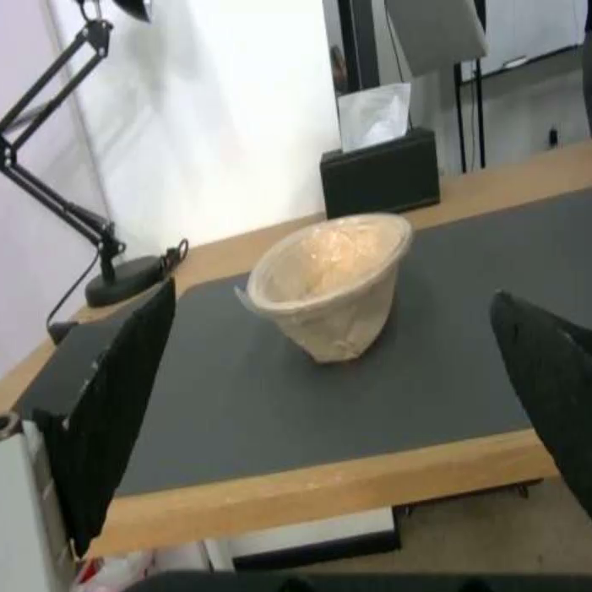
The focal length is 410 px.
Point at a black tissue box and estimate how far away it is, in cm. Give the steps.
Location: (392, 176)
Opposite edges: (322, 182), (437, 165)
Span in the image = √((437 - 322)² + (182 - 165)²) = 116 px
Actual span ≈ 19.3 cm
Distance = focal length · actual span / span in the image = 410 · 19.3 / 116 = 68.2 cm
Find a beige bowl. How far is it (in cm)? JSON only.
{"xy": [330, 315], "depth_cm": 32.8}
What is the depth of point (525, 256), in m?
0.457
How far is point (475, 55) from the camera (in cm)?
169.2
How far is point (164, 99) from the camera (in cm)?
83.1
